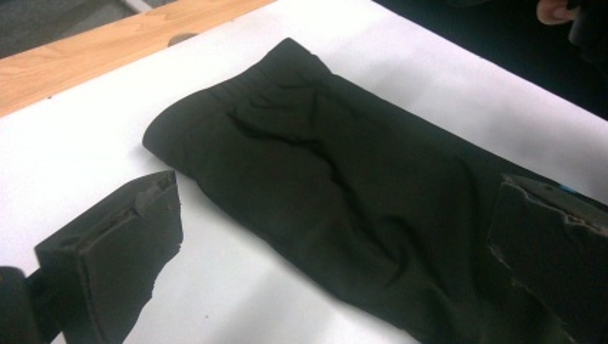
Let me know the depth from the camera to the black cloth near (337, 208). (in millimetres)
220 mm
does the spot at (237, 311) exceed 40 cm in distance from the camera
No
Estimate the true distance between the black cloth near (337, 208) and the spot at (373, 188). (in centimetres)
3.9 cm
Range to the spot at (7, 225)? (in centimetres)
18.3 cm
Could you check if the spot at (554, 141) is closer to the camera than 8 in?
No
